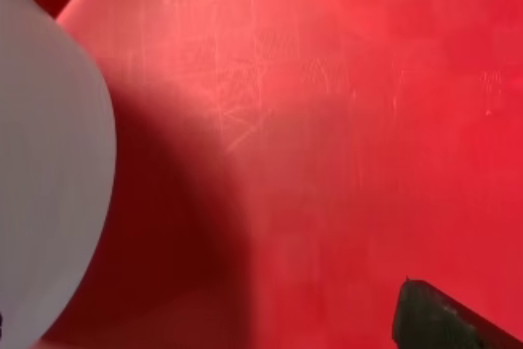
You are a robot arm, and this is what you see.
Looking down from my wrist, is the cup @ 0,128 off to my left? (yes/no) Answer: Yes
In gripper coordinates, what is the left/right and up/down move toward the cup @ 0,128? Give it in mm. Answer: Left: 36 mm / up: 29 mm
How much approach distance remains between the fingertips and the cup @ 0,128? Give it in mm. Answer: 15 mm
